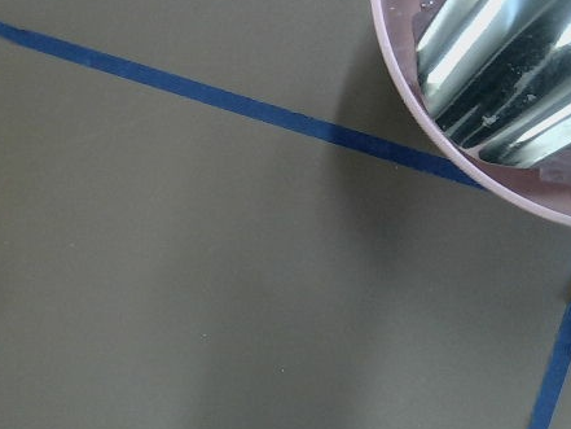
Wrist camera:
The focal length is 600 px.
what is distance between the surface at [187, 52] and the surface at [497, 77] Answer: 17.1 centimeters
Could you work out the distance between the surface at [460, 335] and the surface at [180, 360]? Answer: 15.1 centimeters
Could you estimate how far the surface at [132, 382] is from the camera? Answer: 33.5 centimeters
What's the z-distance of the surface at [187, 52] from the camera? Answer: 33.3 centimeters
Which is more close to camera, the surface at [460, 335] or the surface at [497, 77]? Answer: The surface at [497, 77]
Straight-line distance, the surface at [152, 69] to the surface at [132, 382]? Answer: 17.3 centimeters
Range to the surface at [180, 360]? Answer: 33.1 centimeters
